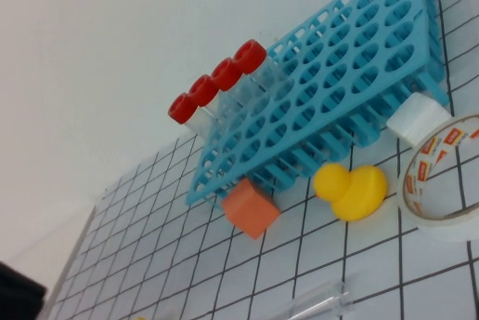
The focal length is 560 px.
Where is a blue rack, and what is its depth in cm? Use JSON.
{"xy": [343, 102], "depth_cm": 43.7}
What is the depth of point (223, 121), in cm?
55.9
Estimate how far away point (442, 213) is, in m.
0.366
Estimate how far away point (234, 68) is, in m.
0.531
